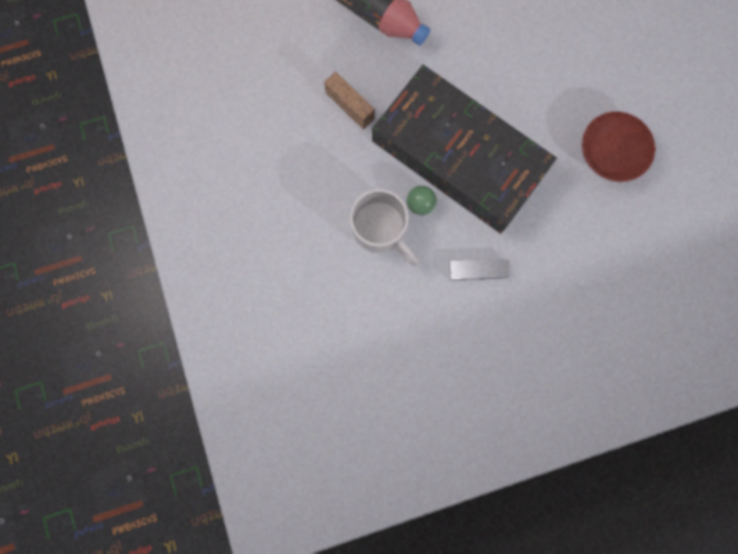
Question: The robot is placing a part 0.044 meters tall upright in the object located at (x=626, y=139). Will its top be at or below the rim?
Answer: nope

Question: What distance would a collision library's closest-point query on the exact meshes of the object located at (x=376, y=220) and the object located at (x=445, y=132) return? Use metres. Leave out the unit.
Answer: 0.056

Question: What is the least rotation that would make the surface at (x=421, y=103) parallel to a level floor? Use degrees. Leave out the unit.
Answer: 0

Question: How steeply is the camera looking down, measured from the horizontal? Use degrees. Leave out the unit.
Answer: 82

